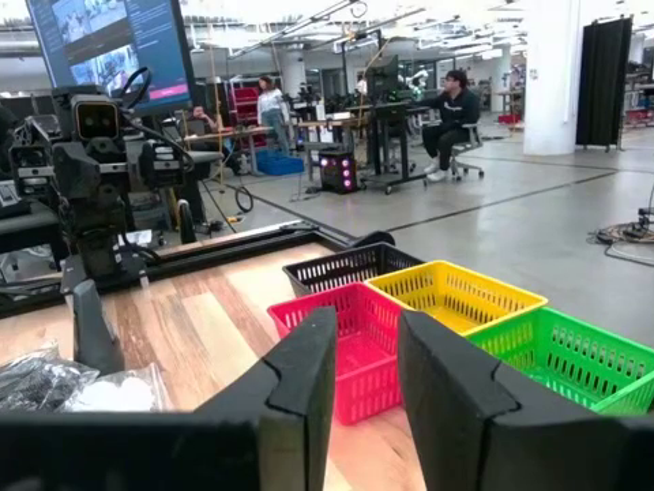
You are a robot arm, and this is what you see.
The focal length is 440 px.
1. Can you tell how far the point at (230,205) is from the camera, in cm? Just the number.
429
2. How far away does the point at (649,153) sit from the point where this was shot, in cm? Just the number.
525
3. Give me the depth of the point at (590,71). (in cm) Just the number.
465
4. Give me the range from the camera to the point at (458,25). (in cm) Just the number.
509
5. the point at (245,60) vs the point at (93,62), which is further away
point at (245,60)
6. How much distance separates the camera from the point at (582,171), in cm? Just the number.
484
